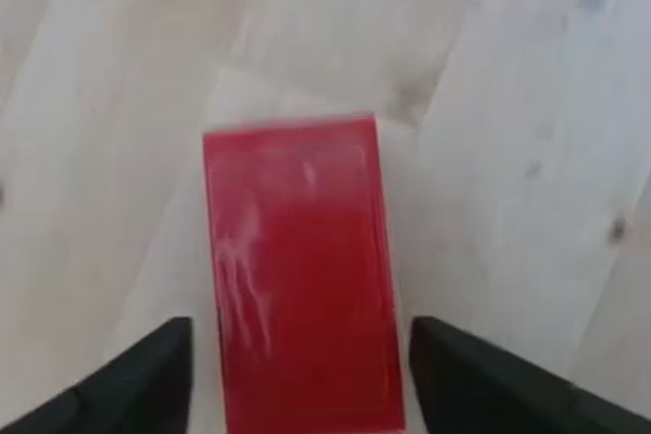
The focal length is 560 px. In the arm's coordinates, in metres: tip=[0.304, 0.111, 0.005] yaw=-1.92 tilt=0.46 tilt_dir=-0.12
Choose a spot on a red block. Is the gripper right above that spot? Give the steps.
Red block: pixel (303, 274)
Spot straight below the gripper: (298, 335)
Gap right in the image ≈ 0.001 m
Gap up in the image ≈ 0.011 m
Image right, in the arm's axes = (cos(yaw), sin(yaw)) = (cos(-1.92), sin(-1.92)) = (-0.342, -0.940)
Image up, in the arm's axes = (-sin(yaw), cos(yaw)) = (0.940, -0.342)
Move = gap right × image right + gap up × image up = 0.001 × (-0.342, -0.940) + 0.011 × (0.940, -0.342) = (0.010, -0.005) m
New position = tip + move = (0.304, 0.111) + (0.010, -0.005) = (0.314, 0.106) m
Length of the move = √(0.010² + (-0.005)²) = 0.011 m
Lined up (within 0.02 m)? 0.011 < 0.02, so yes
